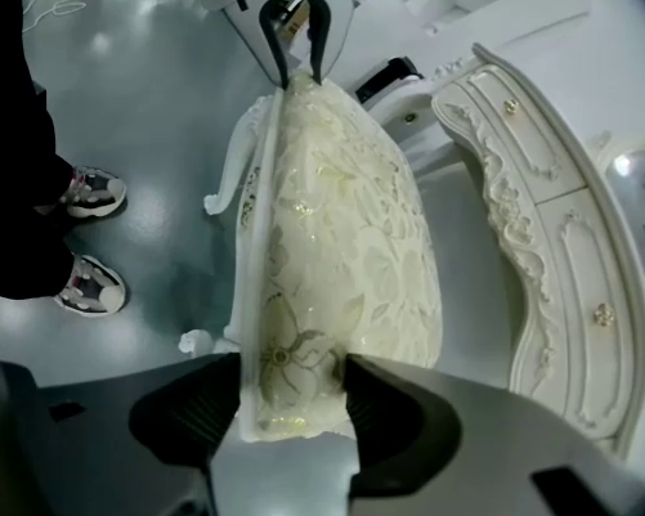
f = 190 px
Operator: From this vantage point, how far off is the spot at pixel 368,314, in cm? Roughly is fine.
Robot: 11
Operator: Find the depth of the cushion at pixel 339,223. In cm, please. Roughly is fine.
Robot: 11
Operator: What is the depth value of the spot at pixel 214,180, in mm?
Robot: 494
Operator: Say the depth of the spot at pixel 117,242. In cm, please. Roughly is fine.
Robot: 31
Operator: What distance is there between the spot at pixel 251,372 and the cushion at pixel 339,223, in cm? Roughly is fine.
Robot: 9
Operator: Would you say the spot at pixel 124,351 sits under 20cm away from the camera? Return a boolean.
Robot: false
